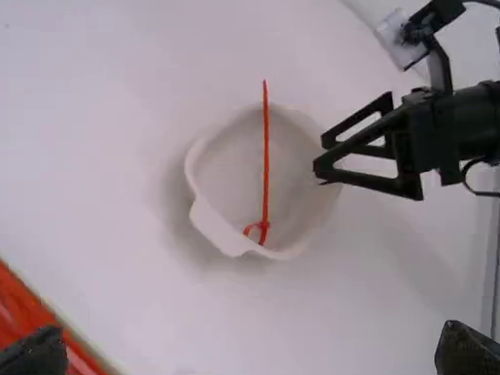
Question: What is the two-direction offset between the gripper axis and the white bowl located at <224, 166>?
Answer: 2.9 cm left / 6.9 cm down

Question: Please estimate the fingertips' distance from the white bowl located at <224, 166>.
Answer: Roughly 32.6 cm

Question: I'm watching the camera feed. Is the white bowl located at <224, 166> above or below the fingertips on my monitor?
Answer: Above

